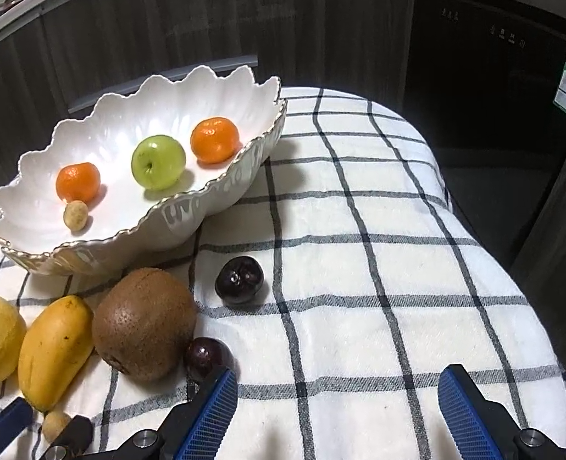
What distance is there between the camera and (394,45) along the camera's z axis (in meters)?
0.80

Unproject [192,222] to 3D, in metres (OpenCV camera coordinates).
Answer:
(-0.055, -0.006, 0.201)

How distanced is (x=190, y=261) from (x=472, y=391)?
0.649 feet

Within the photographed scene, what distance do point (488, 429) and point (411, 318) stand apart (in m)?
0.12

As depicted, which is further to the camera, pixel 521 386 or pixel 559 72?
pixel 559 72

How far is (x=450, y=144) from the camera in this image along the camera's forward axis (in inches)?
26.00

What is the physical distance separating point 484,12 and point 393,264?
532mm

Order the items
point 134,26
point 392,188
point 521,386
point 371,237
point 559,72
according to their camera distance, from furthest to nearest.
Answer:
point 134,26 → point 559,72 → point 392,188 → point 371,237 → point 521,386

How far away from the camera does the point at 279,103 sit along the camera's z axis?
250 mm

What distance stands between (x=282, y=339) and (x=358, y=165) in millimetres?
182

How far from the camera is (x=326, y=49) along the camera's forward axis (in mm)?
818

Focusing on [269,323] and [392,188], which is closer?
[269,323]

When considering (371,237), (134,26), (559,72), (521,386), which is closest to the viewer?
(521,386)

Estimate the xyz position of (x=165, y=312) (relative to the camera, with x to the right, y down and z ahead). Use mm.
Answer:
(-60, 39, 159)

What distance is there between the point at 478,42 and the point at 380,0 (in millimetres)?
368

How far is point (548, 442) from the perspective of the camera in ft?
0.17

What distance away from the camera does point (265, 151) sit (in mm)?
240

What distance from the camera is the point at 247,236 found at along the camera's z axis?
9.74 inches

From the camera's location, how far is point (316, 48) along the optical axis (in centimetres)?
81.7

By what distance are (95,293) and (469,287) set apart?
26.4cm

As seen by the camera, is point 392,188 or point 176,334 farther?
point 392,188

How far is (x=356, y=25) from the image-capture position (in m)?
0.77

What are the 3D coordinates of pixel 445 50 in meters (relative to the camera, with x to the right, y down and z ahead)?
(0.325, -0.402, 0.596)
